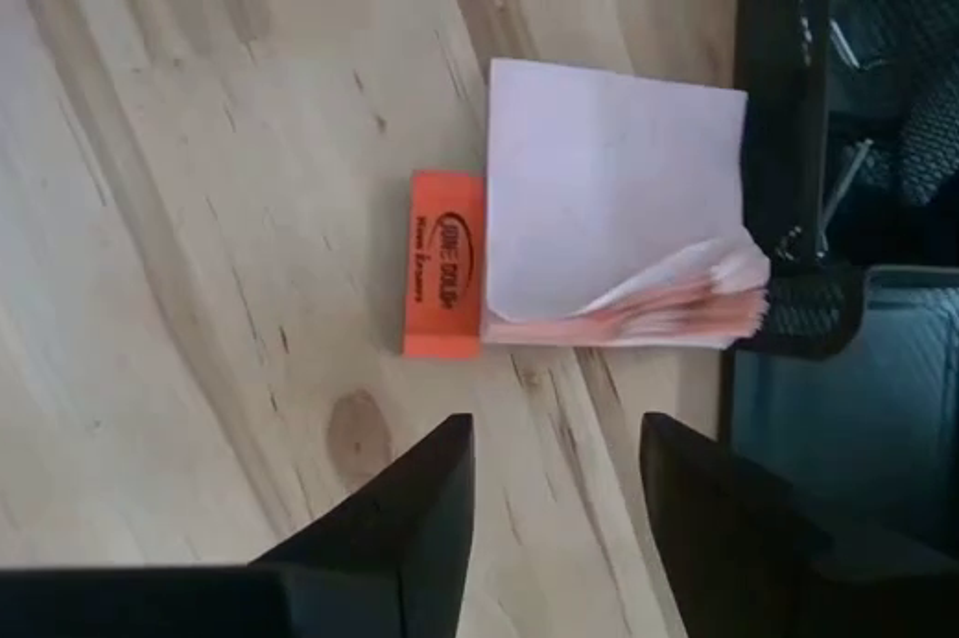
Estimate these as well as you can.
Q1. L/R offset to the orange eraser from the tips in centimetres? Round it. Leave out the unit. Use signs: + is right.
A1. -3

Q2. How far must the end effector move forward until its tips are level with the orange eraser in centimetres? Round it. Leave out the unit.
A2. 5

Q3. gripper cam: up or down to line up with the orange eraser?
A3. up

